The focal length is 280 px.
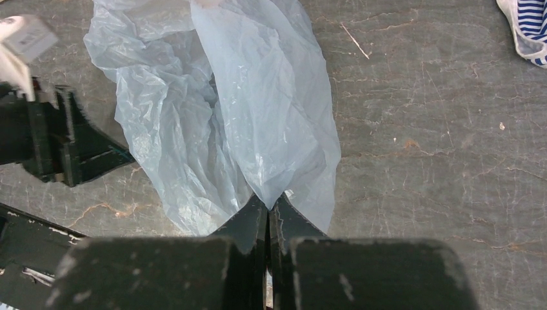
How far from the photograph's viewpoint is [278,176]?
12.7cm

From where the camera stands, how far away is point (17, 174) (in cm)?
41.1

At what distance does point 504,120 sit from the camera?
1.225 ft

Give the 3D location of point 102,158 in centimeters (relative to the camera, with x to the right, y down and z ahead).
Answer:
(-19.2, 0.3, 31.4)

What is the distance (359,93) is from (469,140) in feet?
0.52

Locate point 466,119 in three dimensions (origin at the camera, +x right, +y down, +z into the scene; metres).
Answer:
(0.265, -0.050, 0.377)

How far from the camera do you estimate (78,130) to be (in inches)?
11.02

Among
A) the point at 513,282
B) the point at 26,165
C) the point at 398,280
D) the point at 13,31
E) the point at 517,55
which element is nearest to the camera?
the point at 398,280

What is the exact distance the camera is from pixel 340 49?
402 mm

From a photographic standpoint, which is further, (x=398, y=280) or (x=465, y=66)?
(x=465, y=66)

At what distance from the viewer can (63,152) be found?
270 mm

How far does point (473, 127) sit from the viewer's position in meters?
0.38

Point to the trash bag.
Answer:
[258,97]

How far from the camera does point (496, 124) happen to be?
373 millimetres

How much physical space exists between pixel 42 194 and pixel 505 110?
2.177 feet

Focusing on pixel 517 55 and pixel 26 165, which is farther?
pixel 517 55

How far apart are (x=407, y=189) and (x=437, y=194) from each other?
39 millimetres

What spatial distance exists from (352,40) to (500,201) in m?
0.29
